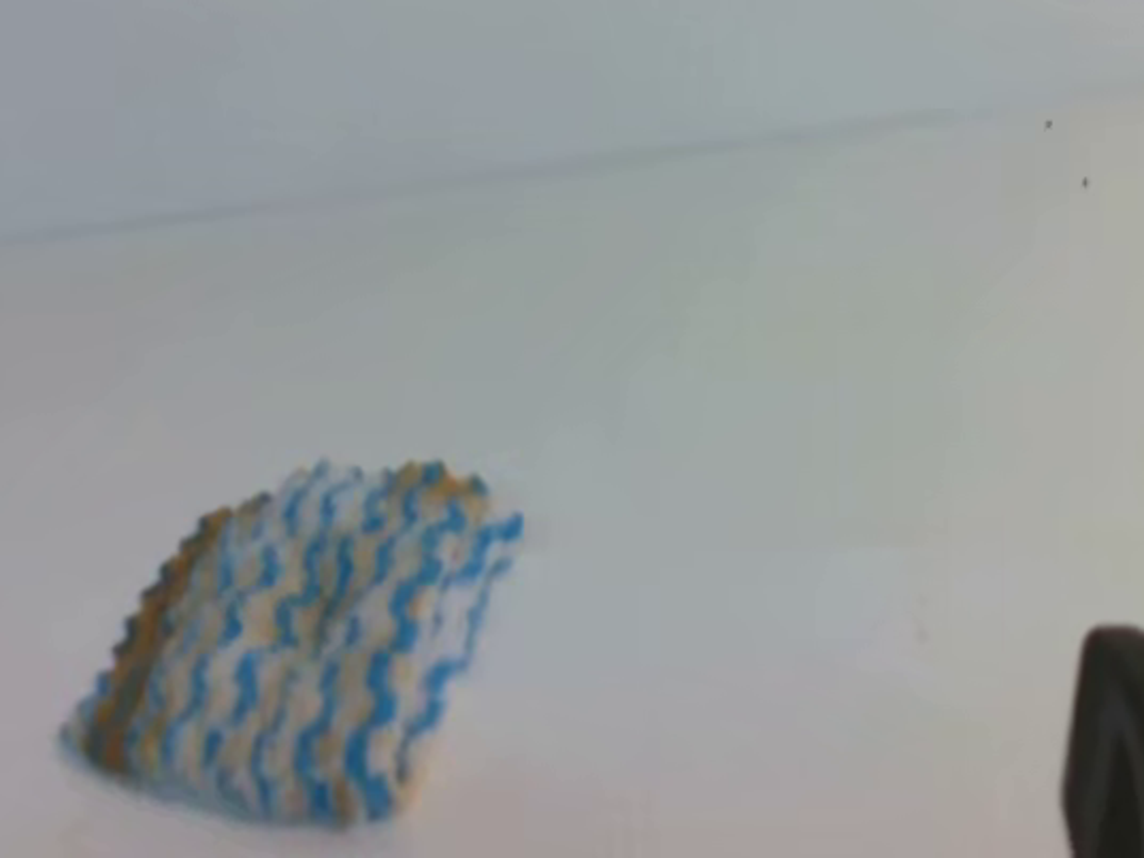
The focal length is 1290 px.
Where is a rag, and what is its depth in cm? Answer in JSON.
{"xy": [301, 637], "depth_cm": 32.9}
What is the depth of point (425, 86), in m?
0.523
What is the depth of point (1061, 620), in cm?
33.5
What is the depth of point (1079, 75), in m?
0.559
